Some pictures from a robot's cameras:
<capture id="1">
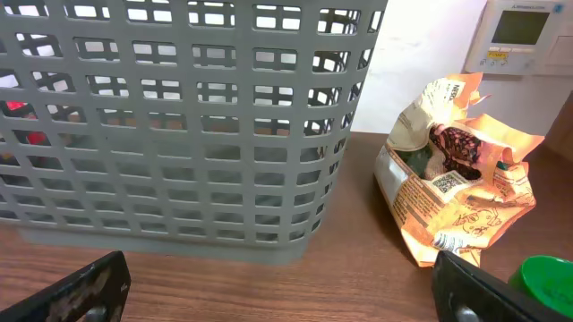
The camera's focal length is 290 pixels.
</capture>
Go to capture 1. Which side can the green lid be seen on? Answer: Right.
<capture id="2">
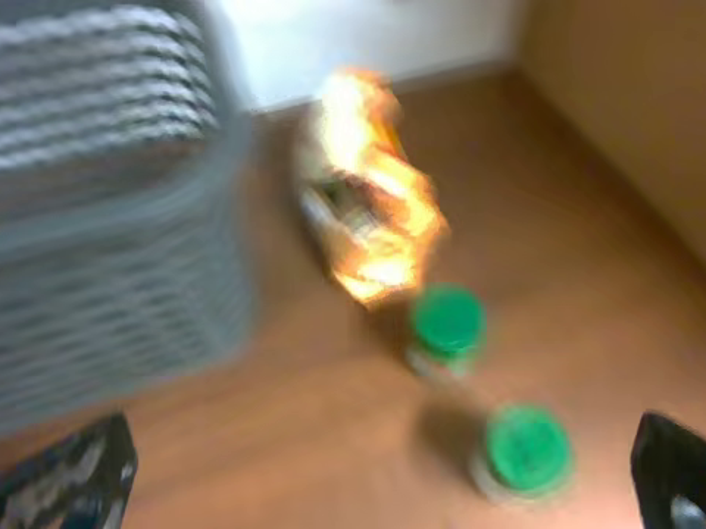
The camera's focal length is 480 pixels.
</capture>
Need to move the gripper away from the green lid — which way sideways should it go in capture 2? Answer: Left.
